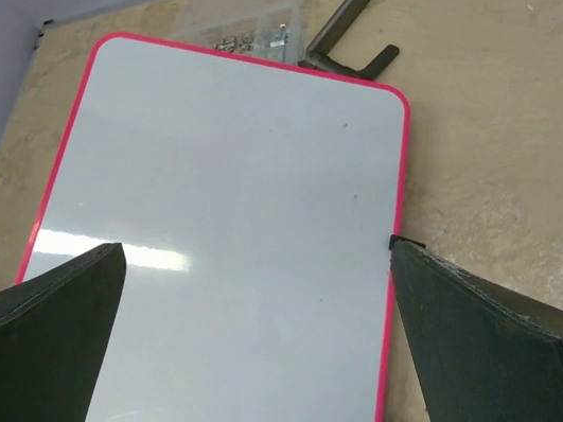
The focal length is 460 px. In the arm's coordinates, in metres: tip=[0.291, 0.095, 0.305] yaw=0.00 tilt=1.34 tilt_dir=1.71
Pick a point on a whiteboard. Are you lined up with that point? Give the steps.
Whiteboard: at (228, 166)
Spot straight below the gripper: (429, 352)
Error right in the picture ≈ -0.125 m
Error up in the picture ≈ 0.148 m
Picture right, in the arm's axes = (cos(yaw), sin(yaw)) = (cos(0.00), sin(0.00)) = (1.000, 0.000)
Picture up, in the arm's axes = (-sin(yaw), cos(yaw)) = (0.000, 1.000)
Move = error right * picture right + error up * picture up = -0.125 * (1.000, 0.000) + 0.148 * (0.000, 1.000) = (-0.125, 0.148) m
Goal = tip + move = (0.291, 0.095) + (-0.125, 0.148) = (0.166, 0.243) m
Length of the move = sqrt((-0.125)^2 + 0.148^2) = 0.194 m
Lined up (within 0.02 m)? 0.194 >= 0.02, so no
